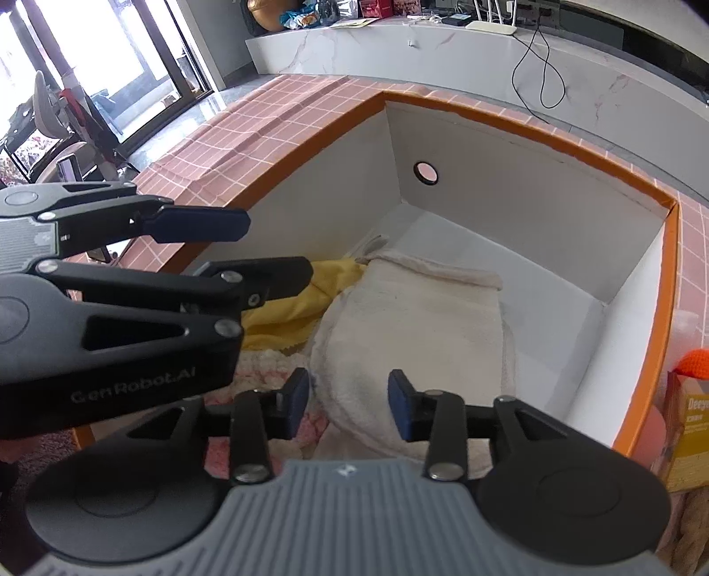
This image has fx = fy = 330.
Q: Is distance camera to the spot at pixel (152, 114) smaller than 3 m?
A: Yes
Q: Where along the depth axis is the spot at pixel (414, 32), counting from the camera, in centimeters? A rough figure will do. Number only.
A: 108
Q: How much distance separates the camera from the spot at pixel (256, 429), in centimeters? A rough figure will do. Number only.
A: 7
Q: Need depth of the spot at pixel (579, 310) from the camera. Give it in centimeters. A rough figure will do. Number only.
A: 21
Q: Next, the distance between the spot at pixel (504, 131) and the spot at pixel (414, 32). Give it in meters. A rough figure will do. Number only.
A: 1.41
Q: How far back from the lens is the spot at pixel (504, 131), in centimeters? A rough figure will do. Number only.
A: 17
